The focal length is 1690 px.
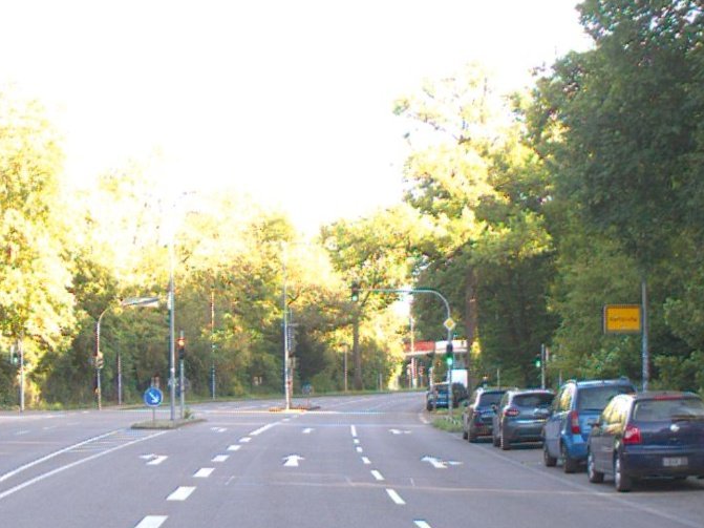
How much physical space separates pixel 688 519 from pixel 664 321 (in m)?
33.7

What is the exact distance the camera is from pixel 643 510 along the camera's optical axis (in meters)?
21.6

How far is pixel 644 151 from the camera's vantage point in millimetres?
41548

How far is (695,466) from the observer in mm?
26006

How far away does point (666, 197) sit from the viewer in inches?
1676

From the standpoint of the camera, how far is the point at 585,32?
41745mm

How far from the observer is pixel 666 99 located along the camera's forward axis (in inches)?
1678

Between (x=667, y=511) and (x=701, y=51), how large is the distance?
20.4 m

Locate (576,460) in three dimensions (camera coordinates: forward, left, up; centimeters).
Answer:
(3157, -416, -349)

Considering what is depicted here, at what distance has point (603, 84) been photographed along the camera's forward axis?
147 feet

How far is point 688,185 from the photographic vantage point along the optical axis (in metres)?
41.4

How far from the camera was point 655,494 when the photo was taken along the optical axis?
24924 mm

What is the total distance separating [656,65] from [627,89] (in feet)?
12.5

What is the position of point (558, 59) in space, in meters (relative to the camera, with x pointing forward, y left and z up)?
(48.30, -5.76, 5.44)

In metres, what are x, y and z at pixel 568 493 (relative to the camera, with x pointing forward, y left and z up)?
(25.13, -3.21, -3.25)
